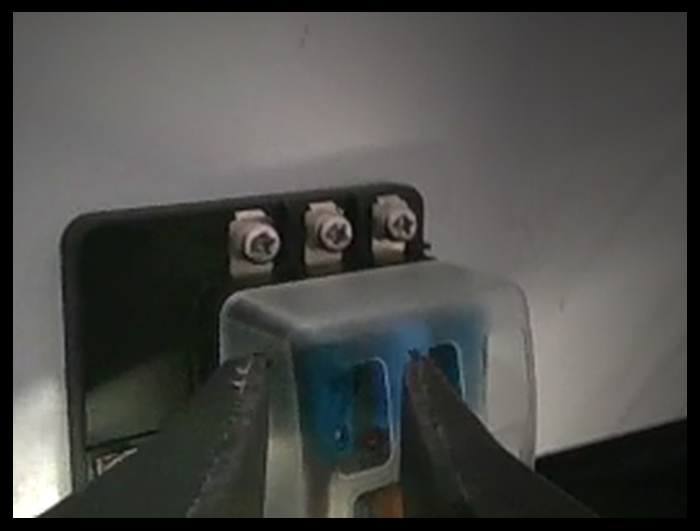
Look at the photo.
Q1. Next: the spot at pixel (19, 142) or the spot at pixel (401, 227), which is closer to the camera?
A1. the spot at pixel (19, 142)

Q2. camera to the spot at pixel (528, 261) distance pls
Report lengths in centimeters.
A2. 21.6 cm

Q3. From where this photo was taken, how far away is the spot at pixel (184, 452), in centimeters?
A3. 10.5 cm

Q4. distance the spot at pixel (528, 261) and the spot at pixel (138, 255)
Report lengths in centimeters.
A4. 9.5 cm

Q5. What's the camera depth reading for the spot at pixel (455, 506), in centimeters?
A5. 9.1 cm

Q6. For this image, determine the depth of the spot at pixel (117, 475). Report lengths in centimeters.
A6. 9.8 cm

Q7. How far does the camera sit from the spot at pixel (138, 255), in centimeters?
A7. 15.1 cm

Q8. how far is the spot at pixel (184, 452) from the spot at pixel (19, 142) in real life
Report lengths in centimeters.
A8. 5.8 cm

